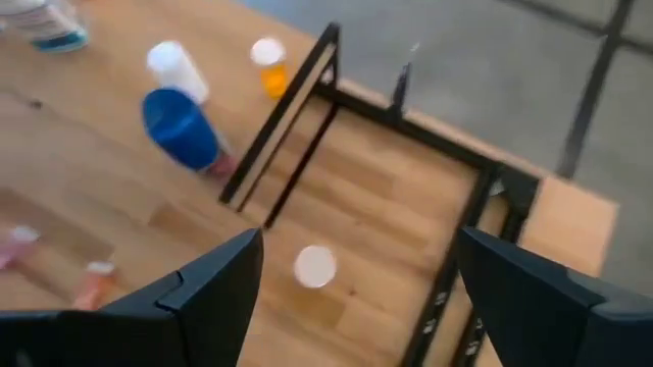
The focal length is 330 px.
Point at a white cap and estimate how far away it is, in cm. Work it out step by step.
Pixel: (316, 260)
Opposite edges: (294, 267), (336, 267)
Apparent size = 336 - 294 = 42 px
Actual size ~ 4.7 cm
Depth = focal length * actual size / apparent size = 330 * 4.7 / 42 = 36.9 cm
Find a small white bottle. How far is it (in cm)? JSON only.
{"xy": [44, 19], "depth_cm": 31.0}
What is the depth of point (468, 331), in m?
0.40
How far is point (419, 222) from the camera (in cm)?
45.5
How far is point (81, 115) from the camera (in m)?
0.33
